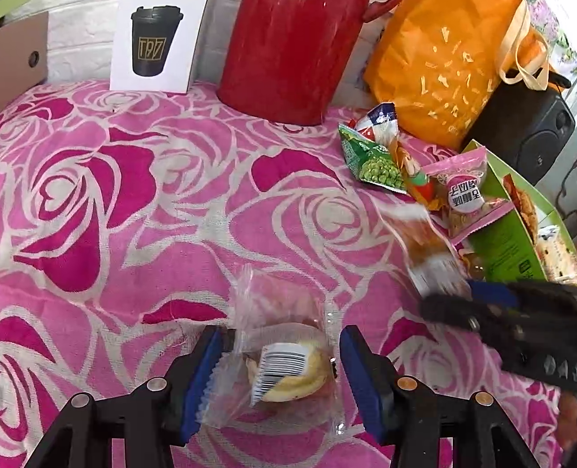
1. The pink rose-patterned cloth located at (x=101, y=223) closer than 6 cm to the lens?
no
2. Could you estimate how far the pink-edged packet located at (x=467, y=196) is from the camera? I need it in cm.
21 cm
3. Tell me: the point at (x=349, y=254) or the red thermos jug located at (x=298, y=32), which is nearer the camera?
the point at (x=349, y=254)
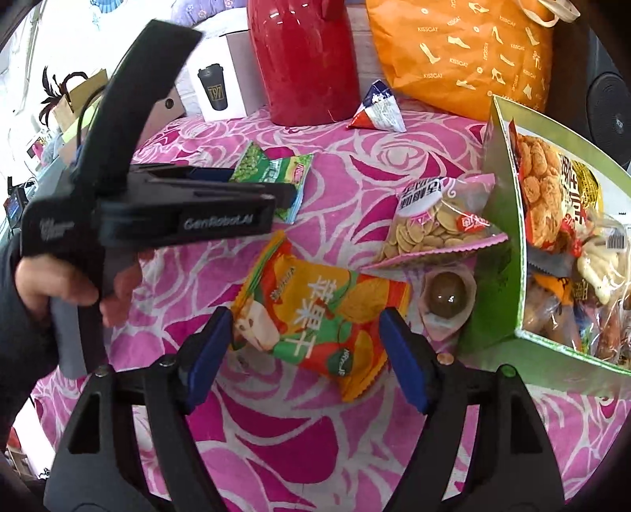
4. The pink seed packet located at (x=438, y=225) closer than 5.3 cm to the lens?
no
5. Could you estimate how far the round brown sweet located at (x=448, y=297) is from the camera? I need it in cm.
12 cm
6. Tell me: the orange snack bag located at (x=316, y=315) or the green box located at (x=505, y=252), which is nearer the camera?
the green box
